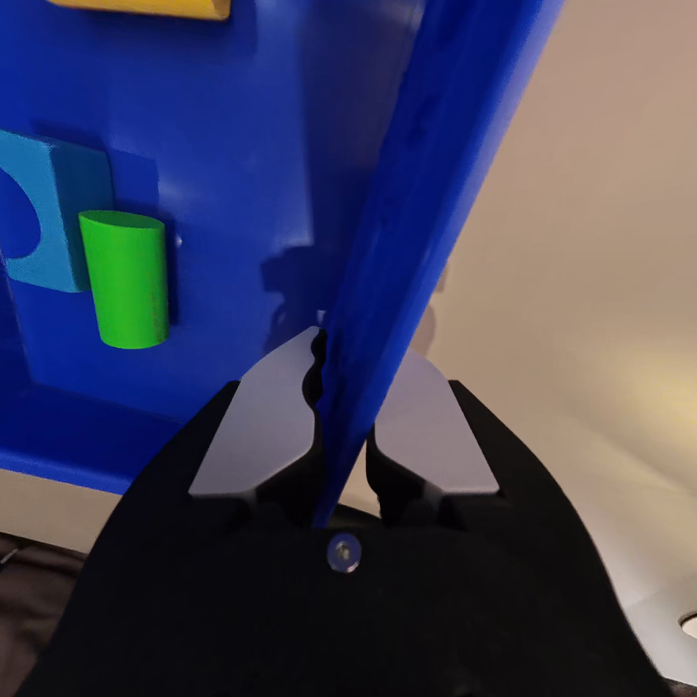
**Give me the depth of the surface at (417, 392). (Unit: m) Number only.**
0.09

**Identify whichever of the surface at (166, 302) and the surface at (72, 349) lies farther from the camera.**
surface at (72, 349)

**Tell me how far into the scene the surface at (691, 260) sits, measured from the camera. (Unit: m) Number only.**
0.15

